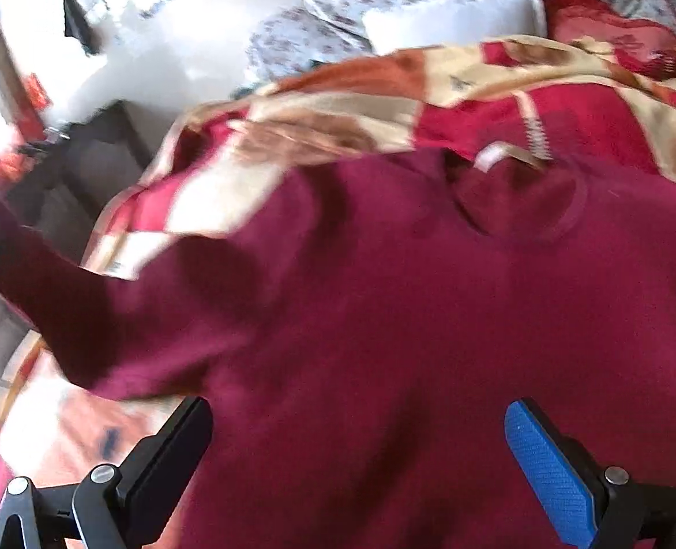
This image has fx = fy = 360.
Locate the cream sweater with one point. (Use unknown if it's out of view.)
unknown
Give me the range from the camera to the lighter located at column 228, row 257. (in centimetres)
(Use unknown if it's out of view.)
unknown
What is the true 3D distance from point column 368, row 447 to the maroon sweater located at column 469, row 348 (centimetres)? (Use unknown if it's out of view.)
7.1
